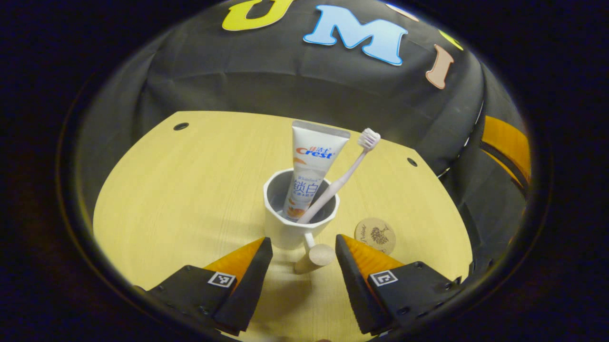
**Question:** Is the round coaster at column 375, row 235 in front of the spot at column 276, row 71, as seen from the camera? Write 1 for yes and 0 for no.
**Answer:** 1

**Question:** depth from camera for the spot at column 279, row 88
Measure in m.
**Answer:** 0.505 metres.

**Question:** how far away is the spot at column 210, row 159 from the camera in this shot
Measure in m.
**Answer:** 0.326 metres.

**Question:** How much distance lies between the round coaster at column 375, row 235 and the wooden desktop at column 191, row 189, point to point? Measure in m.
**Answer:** 0.392 metres.

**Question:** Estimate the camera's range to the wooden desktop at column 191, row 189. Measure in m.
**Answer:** 0.249 metres.

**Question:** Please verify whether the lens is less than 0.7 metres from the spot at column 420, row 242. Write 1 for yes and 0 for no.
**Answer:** 1

